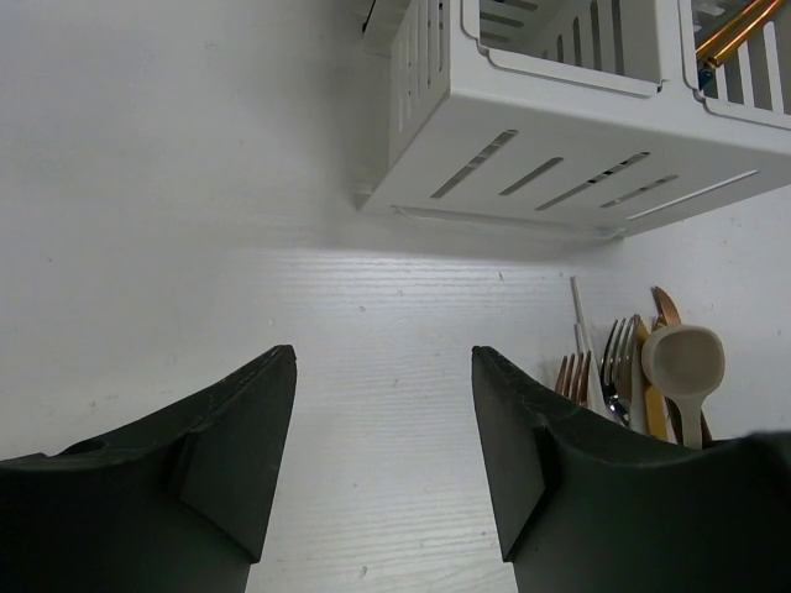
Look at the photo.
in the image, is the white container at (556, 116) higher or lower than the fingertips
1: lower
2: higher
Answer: 2
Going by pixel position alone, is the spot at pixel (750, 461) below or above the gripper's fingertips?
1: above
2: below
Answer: 2
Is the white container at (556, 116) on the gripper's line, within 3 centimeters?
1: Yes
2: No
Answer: 2
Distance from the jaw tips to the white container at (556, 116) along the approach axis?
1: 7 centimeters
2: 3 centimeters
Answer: 1
